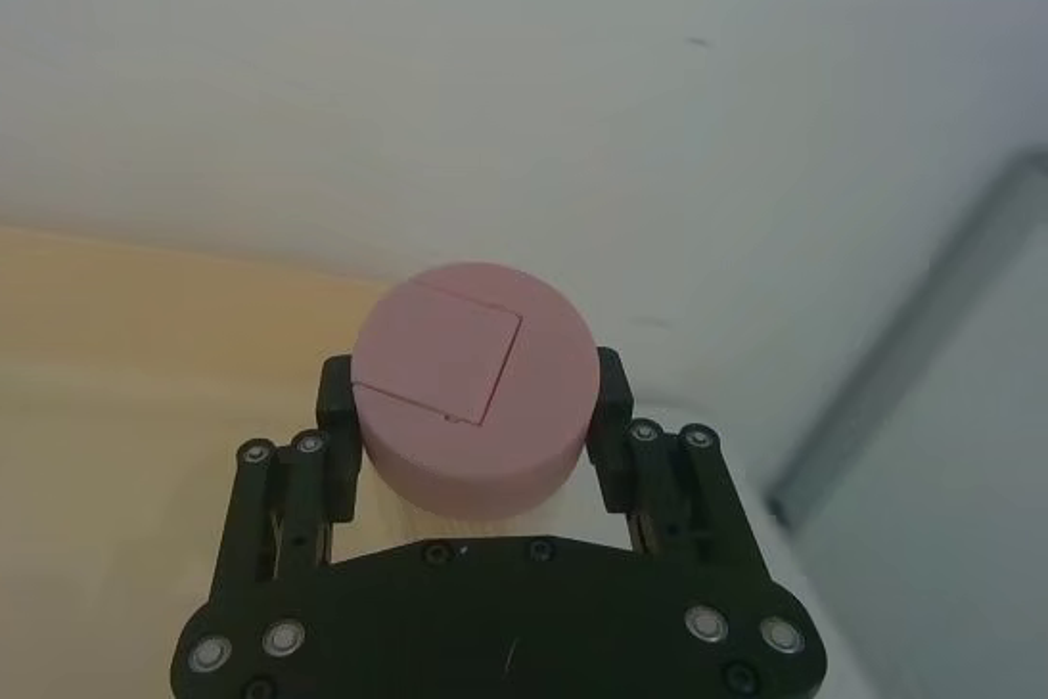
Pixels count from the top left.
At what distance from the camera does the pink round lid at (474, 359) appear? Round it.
16 cm
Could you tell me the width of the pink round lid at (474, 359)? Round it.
5 cm
